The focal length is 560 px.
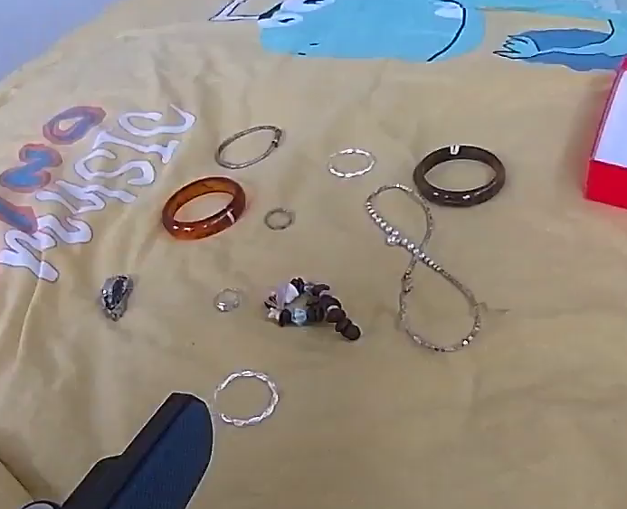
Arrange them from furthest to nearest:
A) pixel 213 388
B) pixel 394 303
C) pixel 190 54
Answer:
1. pixel 190 54
2. pixel 394 303
3. pixel 213 388

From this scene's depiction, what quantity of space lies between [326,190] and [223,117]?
19.9 centimetres

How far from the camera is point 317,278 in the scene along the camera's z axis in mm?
390

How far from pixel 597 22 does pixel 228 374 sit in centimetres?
65.9

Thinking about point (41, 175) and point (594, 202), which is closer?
point (594, 202)

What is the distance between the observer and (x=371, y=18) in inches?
29.63

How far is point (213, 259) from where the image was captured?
0.424 metres

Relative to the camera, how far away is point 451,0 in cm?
76.9

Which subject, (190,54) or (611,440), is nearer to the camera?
(611,440)

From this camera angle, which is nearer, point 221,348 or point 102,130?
point 221,348

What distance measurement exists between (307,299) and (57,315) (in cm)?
19.8

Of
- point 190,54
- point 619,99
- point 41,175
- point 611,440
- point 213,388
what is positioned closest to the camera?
point 611,440

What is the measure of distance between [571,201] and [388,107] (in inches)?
8.69

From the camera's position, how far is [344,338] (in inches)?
13.55

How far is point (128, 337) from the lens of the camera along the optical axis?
1.225 feet

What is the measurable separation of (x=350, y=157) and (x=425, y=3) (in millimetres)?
427

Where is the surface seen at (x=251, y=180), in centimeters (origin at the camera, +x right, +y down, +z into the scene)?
(-5.7, -6.6, 50.0)

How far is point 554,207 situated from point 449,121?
0.154 m

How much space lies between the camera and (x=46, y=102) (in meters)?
0.750

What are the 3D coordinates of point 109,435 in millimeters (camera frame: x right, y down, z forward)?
(-129, 108, 314)

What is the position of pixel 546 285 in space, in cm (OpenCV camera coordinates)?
(15.0, 2.1, 34.1)

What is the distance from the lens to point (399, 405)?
301 millimetres

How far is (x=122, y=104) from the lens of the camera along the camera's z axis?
2.177 ft
